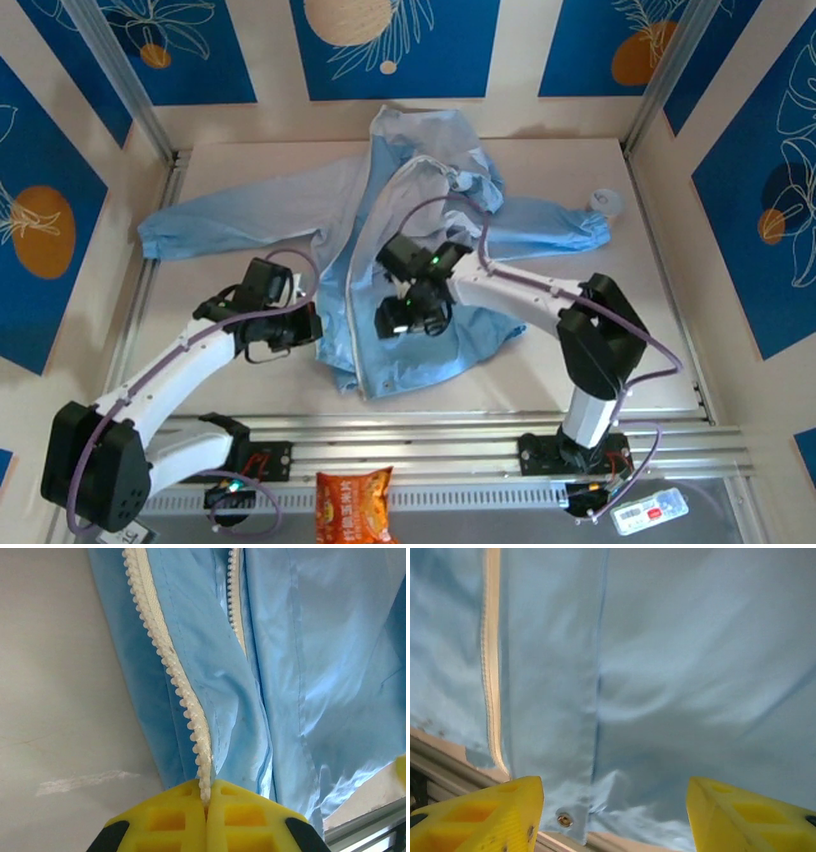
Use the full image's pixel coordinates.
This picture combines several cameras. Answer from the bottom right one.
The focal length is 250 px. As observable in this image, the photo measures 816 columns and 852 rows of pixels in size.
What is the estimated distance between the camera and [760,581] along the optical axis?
0.334 feet

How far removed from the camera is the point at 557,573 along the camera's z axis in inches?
5.16

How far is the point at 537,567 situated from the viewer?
13.2cm

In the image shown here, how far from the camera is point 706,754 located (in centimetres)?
13.8

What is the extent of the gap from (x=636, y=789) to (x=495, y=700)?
11.2cm

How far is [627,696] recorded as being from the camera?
0.139 m

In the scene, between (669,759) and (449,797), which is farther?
(449,797)

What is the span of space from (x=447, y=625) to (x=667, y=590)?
0.462 feet

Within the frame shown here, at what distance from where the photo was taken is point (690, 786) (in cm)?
9.1

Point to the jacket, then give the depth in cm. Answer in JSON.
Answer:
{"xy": [695, 662], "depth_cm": 12.0}

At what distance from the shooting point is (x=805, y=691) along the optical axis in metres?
0.113

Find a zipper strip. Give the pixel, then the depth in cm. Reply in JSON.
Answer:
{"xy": [492, 662], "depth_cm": 16.0}

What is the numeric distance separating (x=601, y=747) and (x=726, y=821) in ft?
0.330

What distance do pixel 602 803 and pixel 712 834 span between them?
0.353 ft

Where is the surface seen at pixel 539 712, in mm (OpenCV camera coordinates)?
(-47, 8, 163)

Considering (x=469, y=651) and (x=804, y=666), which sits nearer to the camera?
(x=804, y=666)

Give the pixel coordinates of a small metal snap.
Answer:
(563, 820)

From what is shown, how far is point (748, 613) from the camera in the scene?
0.107 meters

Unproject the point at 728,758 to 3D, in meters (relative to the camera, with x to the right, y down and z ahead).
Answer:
(0.064, 0.032, 0.136)
